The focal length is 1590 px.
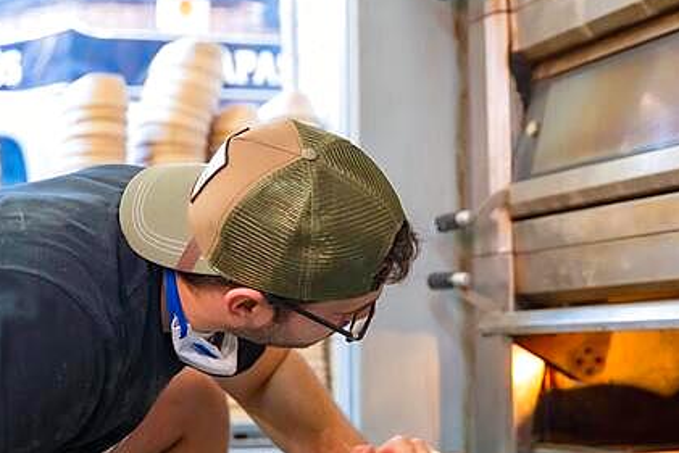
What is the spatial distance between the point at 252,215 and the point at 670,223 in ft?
3.28

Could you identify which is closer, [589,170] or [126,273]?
[126,273]

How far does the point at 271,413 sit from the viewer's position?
2.11 m

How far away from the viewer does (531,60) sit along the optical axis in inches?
116

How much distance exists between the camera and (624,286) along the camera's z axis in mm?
2512

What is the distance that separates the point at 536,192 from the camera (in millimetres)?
2767

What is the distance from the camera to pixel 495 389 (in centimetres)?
295

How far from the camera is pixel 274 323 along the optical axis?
1.61 m

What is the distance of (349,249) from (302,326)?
0.36ft

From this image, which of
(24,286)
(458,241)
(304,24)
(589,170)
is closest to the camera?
(24,286)

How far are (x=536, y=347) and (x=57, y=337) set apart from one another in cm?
149

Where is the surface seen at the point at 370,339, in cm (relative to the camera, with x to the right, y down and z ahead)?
(6, 21, 300)

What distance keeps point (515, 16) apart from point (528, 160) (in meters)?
0.27

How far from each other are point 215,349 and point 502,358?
1328 millimetres

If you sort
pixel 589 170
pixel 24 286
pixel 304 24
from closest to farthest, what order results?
pixel 24 286, pixel 589 170, pixel 304 24

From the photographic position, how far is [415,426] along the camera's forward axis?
303 cm

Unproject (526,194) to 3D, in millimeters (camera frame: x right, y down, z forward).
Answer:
(331, -57, 2804)

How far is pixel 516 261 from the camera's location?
2879 mm

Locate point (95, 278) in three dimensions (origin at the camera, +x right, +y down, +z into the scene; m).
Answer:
(-0.24, 0.05, 1.59)

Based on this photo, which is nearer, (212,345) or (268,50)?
(212,345)

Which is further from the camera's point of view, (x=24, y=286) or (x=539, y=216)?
(x=539, y=216)

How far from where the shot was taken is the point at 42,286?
1.54 meters

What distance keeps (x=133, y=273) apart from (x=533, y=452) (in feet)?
4.62
